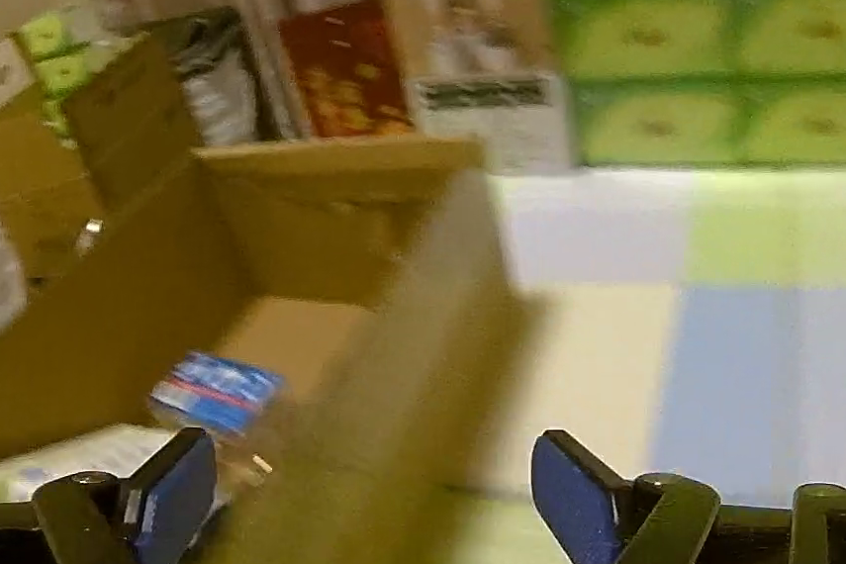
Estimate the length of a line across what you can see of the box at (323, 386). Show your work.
Real size ~ 25.3 cm
Edge pixels: (71, 270), (473, 455)
Size in pixels = sqrt((473 - 71)**2 + (455 - 270)**2) = 443 px
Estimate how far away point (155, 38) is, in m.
1.336
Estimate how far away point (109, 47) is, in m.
1.335
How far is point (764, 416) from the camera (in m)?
0.343
